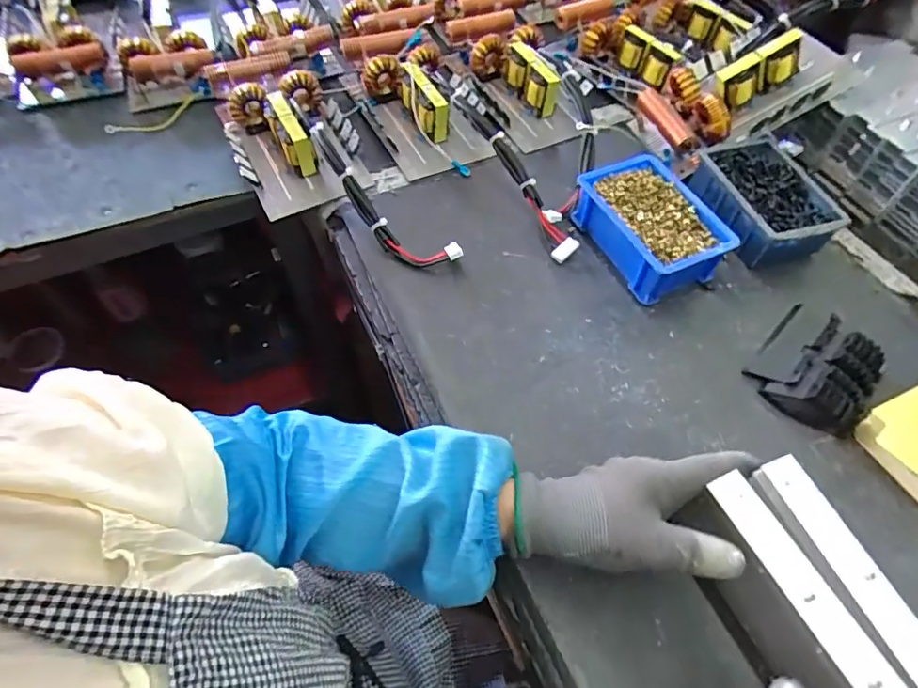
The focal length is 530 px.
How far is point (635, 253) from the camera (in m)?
0.52
